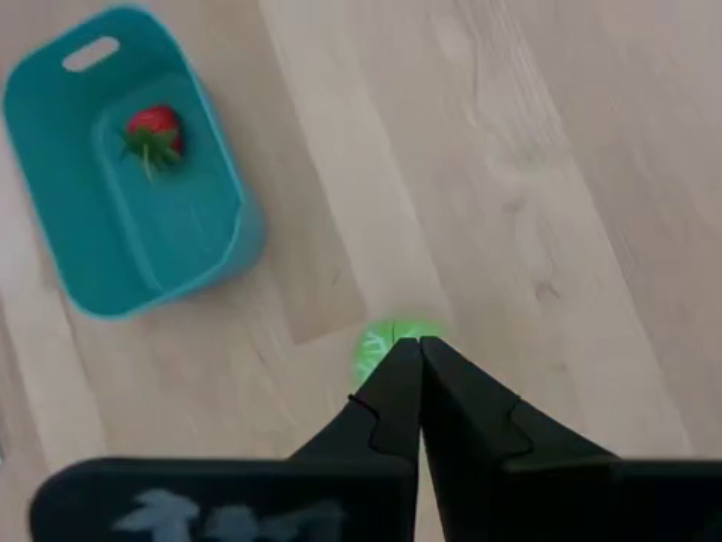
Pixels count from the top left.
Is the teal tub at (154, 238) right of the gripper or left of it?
left
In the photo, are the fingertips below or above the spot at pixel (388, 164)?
below
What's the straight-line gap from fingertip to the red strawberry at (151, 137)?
25.5 cm
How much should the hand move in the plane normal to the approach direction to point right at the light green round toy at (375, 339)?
left: 0.8 cm / down: 6.7 cm
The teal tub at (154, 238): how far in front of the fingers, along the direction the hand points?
21.0 cm
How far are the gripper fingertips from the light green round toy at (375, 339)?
14.9 cm
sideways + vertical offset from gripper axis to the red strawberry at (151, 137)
left: 14.3 cm / up: 2.9 cm
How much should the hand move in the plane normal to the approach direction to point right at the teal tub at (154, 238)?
left: 15.2 cm / down: 3.5 cm
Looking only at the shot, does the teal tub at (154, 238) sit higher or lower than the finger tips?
higher
